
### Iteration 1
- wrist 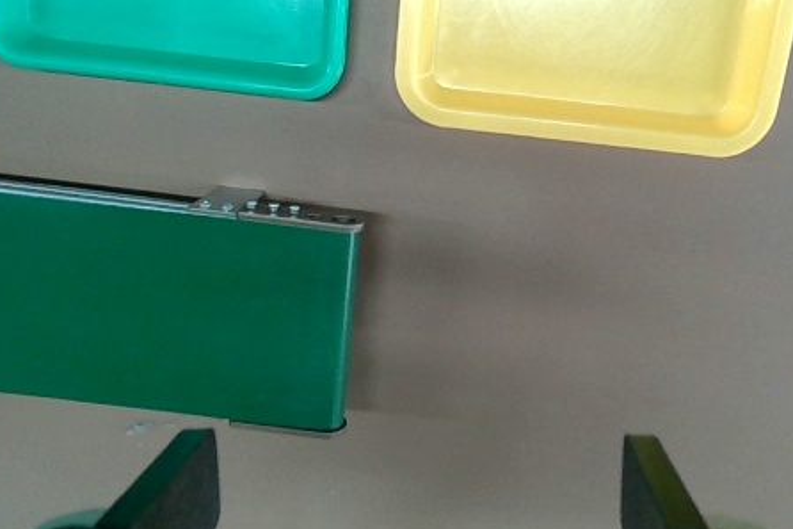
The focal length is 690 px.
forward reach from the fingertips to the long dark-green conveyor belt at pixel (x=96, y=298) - 30.4 cm
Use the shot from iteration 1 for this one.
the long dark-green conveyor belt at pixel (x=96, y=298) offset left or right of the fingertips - 24.4 cm to the left

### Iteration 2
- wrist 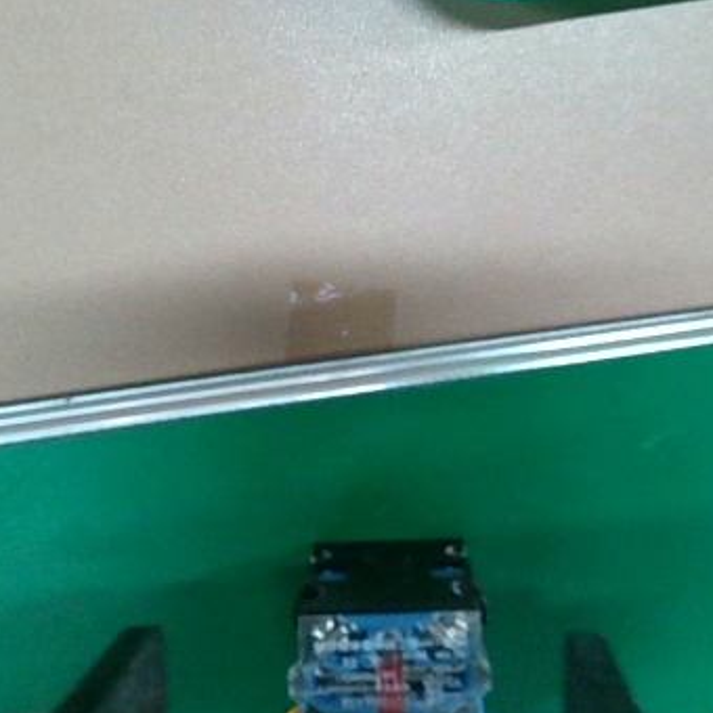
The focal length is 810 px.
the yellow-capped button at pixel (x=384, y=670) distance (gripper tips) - 2.7 cm

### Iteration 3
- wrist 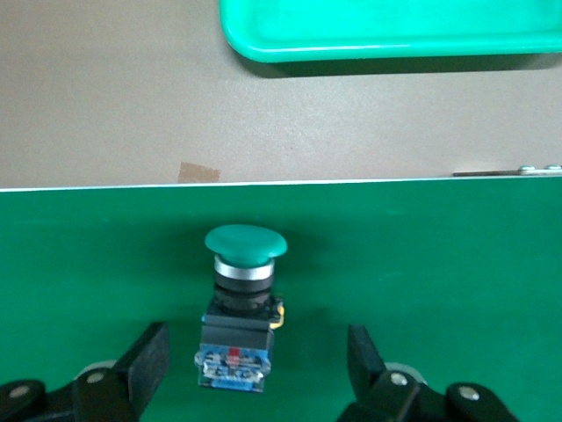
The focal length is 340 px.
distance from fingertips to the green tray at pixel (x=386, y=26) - 21.8 cm

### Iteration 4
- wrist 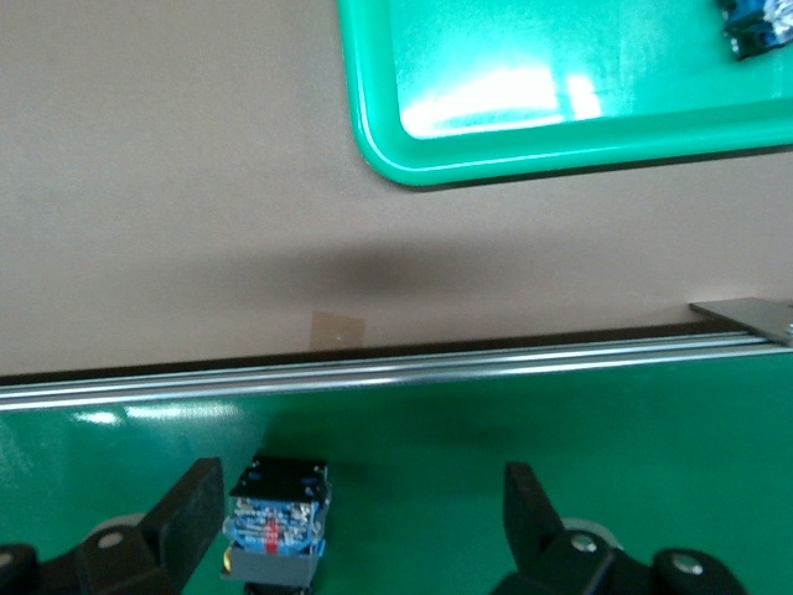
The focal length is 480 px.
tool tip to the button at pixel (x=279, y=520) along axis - 0.6 cm
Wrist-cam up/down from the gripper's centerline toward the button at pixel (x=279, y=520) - down

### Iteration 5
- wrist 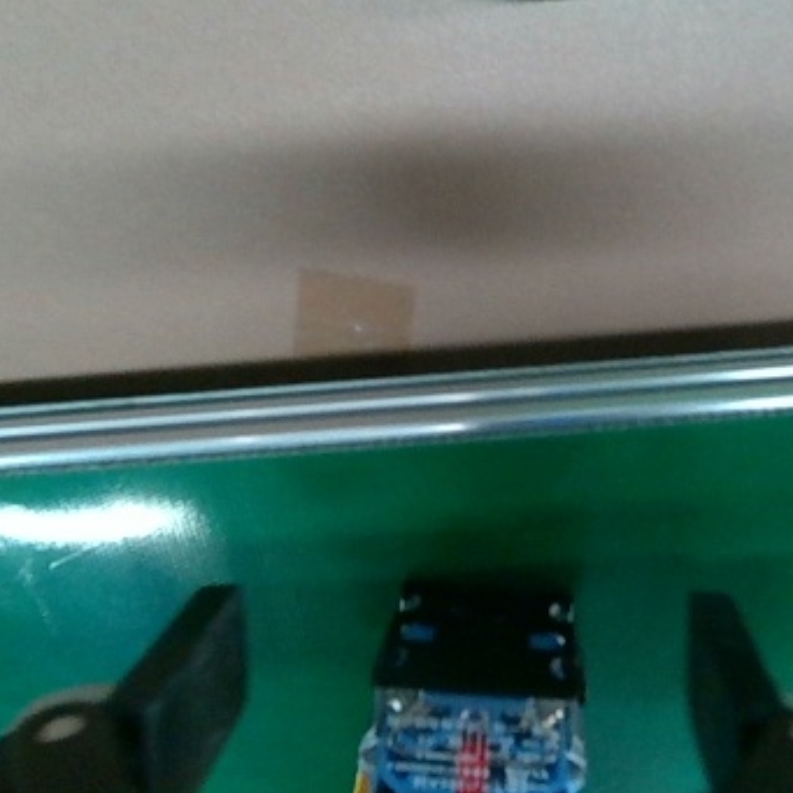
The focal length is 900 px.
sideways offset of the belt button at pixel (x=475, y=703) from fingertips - 0.1 cm to the right

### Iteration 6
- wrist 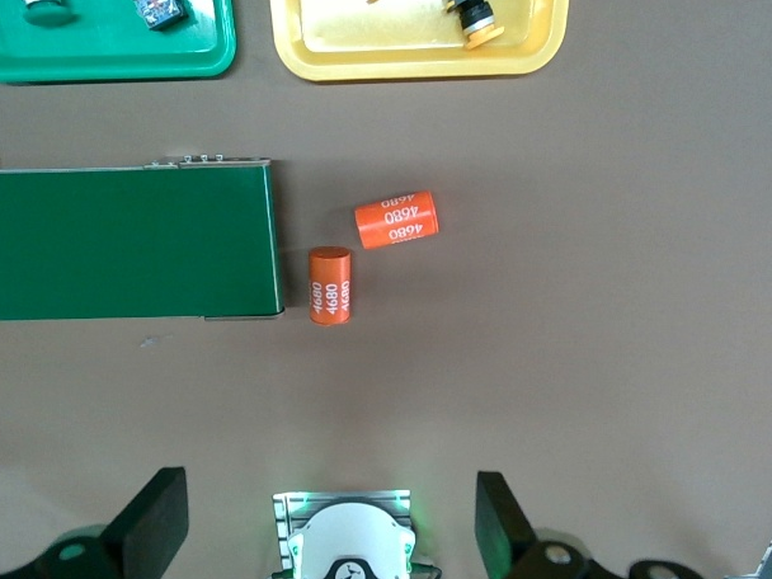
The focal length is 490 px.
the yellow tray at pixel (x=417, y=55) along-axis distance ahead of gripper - 33.2 cm
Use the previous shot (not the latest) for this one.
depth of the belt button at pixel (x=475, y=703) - 15.5 cm
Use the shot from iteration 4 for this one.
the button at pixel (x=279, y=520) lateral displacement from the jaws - 3.3 cm to the left
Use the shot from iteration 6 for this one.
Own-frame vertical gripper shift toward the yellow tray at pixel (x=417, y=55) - up
